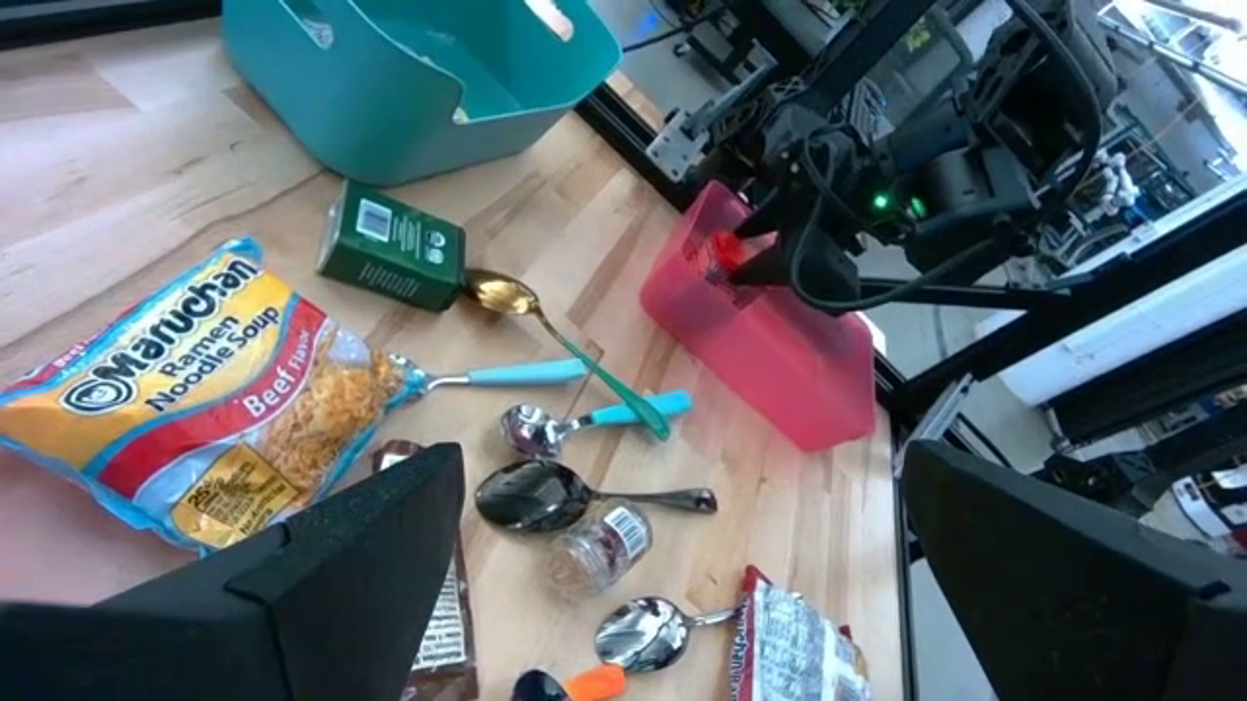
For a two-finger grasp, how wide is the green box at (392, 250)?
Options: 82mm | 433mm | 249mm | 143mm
82mm
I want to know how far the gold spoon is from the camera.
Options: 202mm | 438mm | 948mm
438mm
